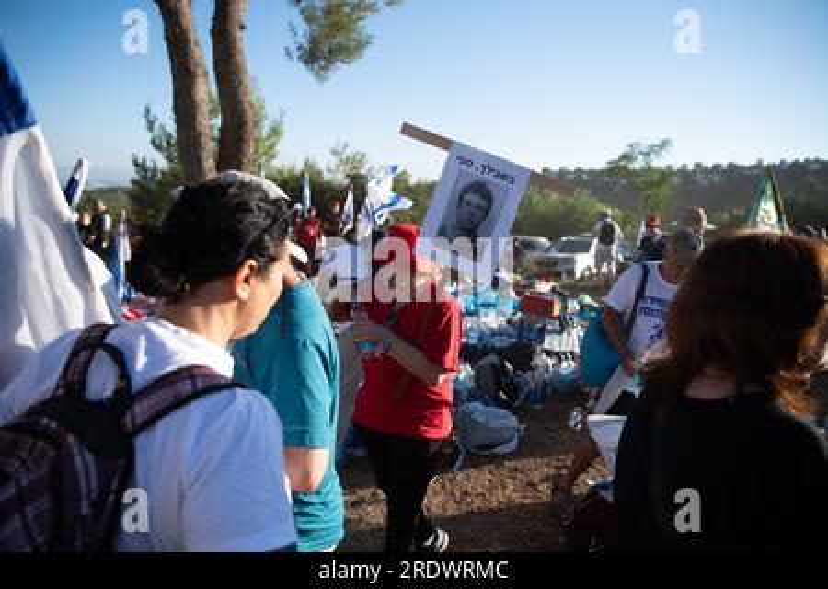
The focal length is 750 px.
Weighing point (x=192, y=477) against the person wearing teal shirt located at (x=300, y=405) for camera distance, the nearer is point (x=192, y=477).
The distance from the camera to the woman in red shirt located at (x=405, y=383) comes out to 10 ft.
The man in white shirt located at (x=630, y=345) is at a depth of 13 ft.
